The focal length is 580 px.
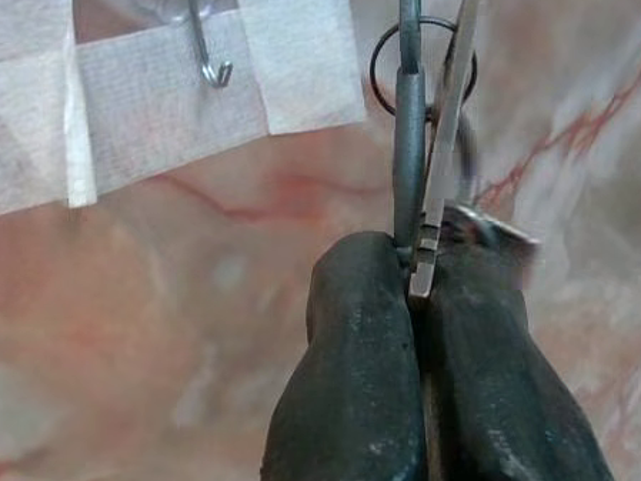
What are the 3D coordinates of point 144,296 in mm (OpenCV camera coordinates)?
(-47, 15, 161)

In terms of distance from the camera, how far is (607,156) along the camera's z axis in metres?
0.274

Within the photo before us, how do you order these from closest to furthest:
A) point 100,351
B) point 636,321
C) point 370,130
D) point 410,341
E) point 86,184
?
point 410,341 → point 86,184 → point 100,351 → point 370,130 → point 636,321

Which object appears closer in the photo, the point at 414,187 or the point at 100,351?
the point at 414,187

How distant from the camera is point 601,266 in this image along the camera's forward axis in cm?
31.8

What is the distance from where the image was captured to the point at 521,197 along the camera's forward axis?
24.6cm

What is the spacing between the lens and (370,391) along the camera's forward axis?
0.061m

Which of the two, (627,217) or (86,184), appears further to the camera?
(627,217)

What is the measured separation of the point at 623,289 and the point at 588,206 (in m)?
0.098

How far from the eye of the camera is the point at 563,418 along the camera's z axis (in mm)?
60

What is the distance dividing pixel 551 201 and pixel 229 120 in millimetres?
170

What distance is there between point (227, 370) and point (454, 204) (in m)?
0.114

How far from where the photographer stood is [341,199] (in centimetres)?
18.7

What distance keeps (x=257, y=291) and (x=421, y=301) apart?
0.109 meters

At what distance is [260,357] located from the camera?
195 mm

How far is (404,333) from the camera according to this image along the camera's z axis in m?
0.070

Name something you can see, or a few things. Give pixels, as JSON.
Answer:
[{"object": "small clear hook", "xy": [199, 30]}]

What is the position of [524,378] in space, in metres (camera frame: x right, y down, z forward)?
(0.022, 0.015, 0.062)
